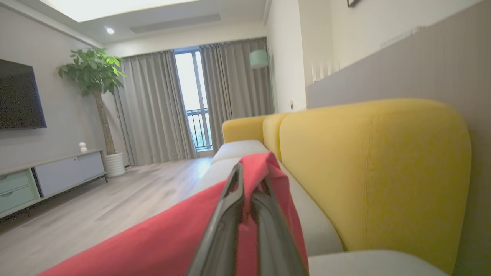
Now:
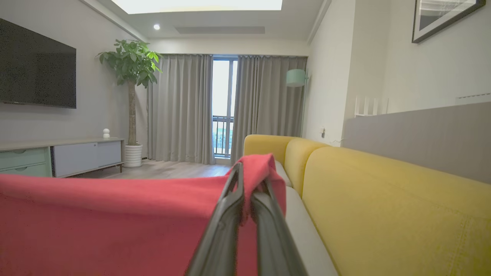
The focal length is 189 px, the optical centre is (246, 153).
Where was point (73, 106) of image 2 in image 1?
[43, 125]
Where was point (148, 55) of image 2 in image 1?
[108, 61]
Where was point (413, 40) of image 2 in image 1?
[349, 5]
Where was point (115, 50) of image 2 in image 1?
[72, 62]
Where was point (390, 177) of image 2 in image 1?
[332, 113]
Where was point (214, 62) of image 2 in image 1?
[176, 57]
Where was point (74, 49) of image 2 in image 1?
[30, 67]
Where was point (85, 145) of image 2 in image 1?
[65, 161]
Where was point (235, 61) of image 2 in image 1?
[197, 52]
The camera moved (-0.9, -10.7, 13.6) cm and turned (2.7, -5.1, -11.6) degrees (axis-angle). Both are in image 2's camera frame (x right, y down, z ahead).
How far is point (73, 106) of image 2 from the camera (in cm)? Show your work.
In image 1: (43, 125)
Lens distortion: too large to triangulate
Depth ≈ 214.7 cm
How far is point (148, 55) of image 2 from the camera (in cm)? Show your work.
In image 1: (108, 61)
Lens distortion: small
Corrected for the turn = (108, 61) rotated by (-2.7, 5.1, 11.6) degrees = (153, 54)
Shift in x = 153 - 148 = 5 px, too small to triangulate
Depth ≈ 281.7 cm
